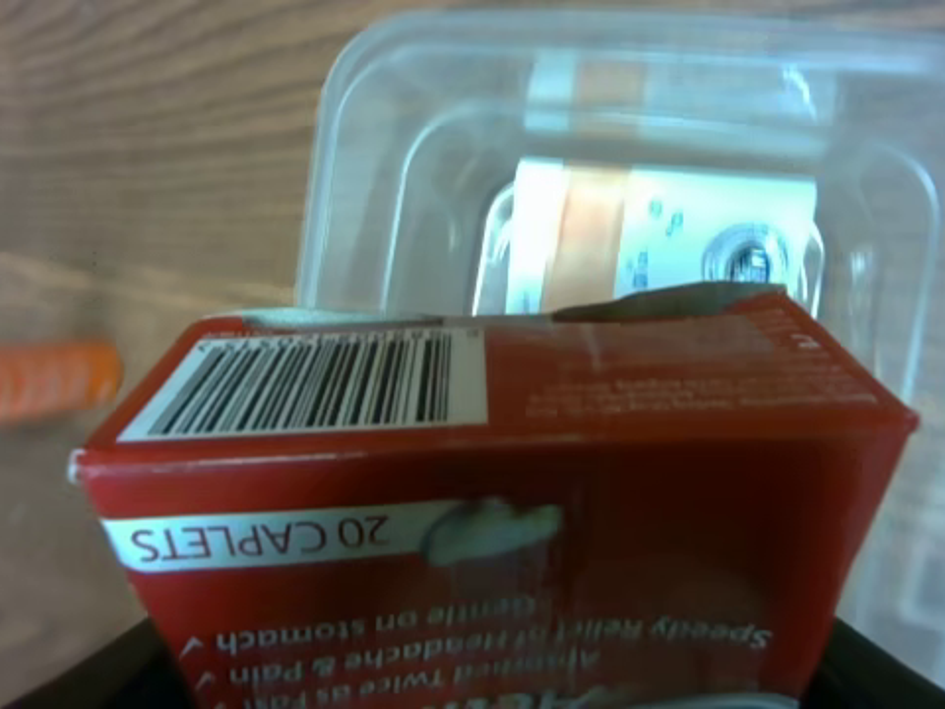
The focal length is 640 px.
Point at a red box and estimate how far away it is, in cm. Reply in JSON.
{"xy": [457, 513], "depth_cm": 5.3}
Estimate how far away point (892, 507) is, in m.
0.20
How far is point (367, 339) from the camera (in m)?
0.06
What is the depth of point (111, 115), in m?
0.26
